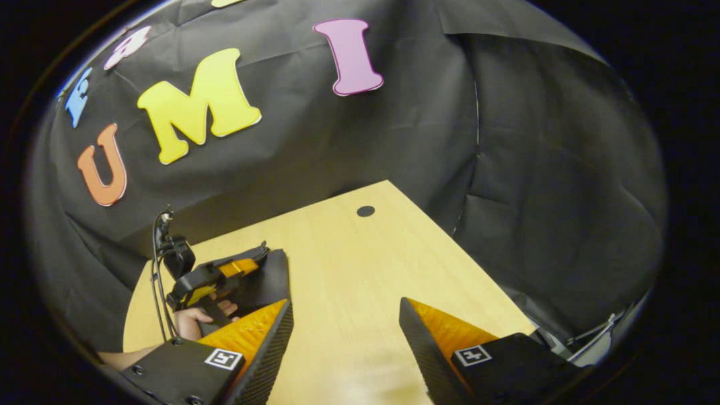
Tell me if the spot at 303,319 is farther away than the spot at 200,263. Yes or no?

No.

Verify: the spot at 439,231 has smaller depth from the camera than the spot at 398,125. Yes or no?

Yes.

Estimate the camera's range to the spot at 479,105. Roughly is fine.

676 mm.

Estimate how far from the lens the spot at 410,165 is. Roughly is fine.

775 mm.

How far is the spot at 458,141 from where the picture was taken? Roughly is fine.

737 mm.

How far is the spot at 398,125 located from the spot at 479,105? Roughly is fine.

362 mm.

